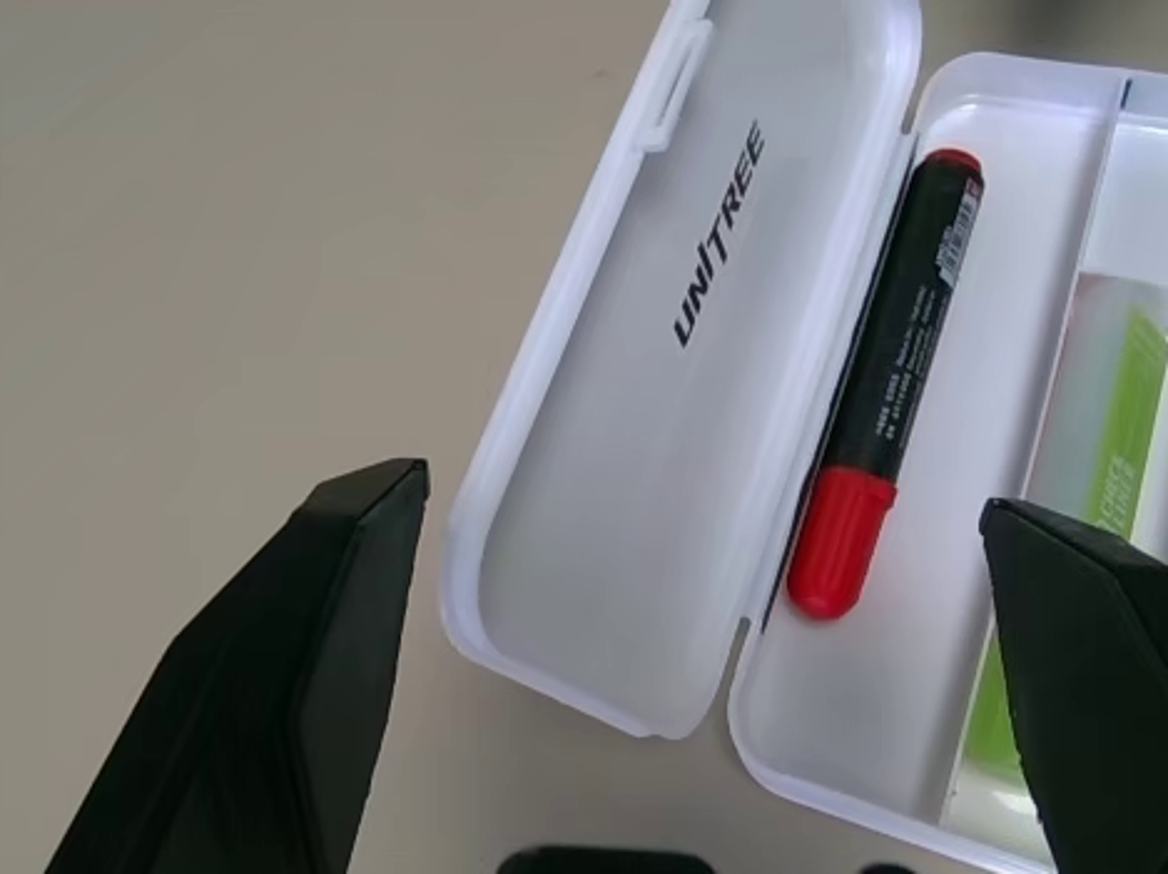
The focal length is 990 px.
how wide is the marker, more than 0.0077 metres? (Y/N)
Y
